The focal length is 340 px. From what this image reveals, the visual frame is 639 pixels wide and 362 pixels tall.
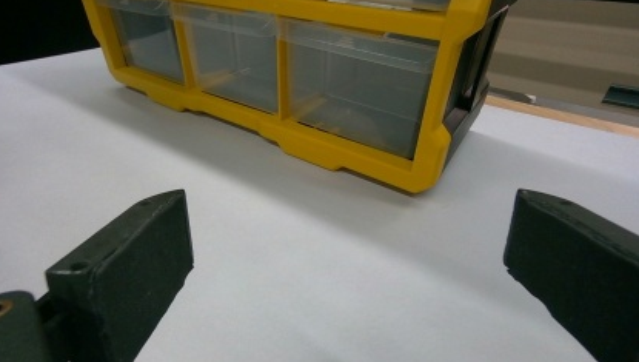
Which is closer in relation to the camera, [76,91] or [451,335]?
[451,335]

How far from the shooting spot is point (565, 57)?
112.1 centimetres

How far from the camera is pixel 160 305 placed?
77mm

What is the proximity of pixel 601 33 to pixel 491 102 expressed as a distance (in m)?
0.963

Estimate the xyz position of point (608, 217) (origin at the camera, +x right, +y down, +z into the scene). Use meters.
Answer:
(0.199, 0.025, 0.229)

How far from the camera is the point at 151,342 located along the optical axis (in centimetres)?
14.9

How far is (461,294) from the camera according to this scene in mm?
174

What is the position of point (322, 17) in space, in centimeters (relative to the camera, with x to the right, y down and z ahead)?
(0.2, -10.5, 21.5)

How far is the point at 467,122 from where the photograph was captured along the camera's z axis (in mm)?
264

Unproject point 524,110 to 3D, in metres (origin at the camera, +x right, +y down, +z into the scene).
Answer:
(0.258, -0.089, 0.420)

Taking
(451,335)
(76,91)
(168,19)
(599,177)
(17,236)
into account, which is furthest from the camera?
(76,91)

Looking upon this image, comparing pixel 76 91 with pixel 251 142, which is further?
pixel 76 91

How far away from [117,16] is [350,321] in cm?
38.9

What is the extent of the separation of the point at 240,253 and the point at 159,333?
0.188 feet

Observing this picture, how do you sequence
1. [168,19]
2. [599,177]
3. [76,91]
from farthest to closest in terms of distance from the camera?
[76,91] > [168,19] > [599,177]

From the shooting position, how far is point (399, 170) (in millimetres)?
229

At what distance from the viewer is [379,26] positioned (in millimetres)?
197

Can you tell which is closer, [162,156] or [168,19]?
[162,156]

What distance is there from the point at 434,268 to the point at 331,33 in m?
0.157

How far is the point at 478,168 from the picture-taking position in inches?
10.84

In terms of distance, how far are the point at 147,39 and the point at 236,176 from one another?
20.7 cm

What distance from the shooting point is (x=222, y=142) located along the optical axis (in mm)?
299
